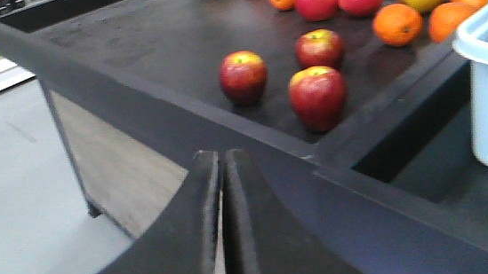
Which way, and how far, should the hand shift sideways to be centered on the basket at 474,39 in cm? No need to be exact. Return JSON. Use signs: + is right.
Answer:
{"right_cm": 24}
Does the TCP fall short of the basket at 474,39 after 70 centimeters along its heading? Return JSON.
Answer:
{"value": false}
